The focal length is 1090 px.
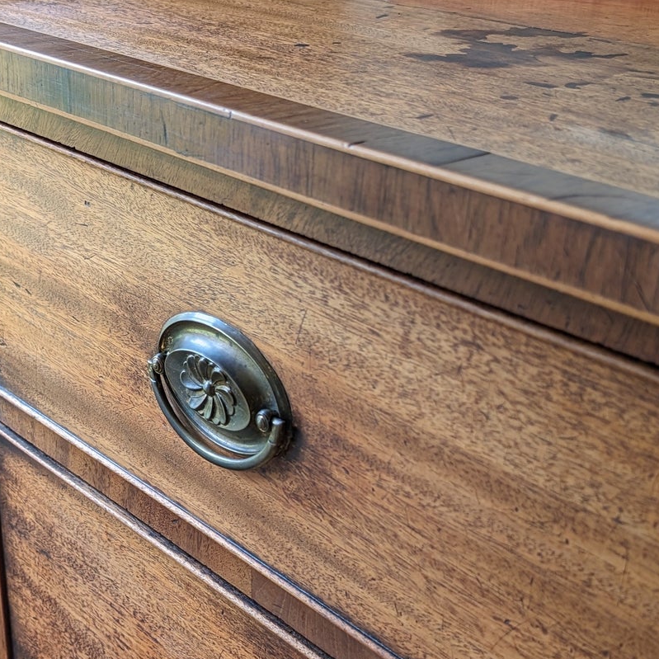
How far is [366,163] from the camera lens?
388 mm

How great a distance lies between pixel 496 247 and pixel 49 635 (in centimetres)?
48

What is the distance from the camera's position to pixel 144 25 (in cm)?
59

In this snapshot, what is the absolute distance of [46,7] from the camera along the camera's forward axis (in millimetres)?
634

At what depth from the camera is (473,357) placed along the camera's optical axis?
1.30 feet

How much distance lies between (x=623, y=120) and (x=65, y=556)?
42 centimetres

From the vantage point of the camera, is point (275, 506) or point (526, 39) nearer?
point (275, 506)

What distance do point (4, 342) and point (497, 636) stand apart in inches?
14.7

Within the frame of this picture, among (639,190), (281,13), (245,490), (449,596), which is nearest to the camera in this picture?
(639,190)

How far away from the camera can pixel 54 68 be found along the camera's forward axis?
51 cm

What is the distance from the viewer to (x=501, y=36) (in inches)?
23.6

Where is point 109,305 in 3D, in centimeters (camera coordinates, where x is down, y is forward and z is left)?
(-1, 56, 11)

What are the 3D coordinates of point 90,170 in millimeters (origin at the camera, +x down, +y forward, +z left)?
(-79, 547, 119)

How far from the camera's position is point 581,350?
1.20ft

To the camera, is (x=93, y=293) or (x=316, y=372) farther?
(x=93, y=293)

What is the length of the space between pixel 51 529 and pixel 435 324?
0.36m

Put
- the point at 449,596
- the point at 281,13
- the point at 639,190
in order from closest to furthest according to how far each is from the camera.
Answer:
the point at 639,190 < the point at 449,596 < the point at 281,13

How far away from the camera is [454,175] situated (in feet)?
1.20

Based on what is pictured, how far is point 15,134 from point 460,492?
0.33m

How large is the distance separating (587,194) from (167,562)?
333mm

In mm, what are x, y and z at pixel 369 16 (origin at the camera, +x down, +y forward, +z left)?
(-182, 651, -23)

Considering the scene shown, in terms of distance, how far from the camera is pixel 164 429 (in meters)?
0.55
